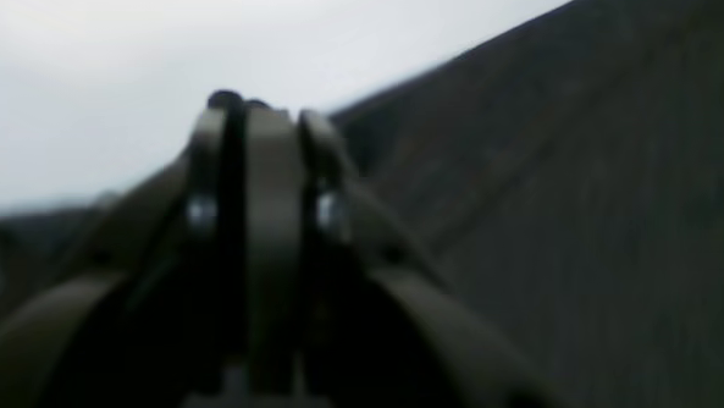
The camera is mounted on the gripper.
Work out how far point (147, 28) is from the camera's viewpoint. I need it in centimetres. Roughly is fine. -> Approx. 18cm
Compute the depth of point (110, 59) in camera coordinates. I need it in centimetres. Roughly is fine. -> Approx. 18cm
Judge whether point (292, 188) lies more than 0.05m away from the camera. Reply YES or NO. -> YES
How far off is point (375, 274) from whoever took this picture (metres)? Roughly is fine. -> Approx. 0.08m
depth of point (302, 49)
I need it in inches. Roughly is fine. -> Approx. 8in
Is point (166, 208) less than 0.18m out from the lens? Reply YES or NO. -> YES
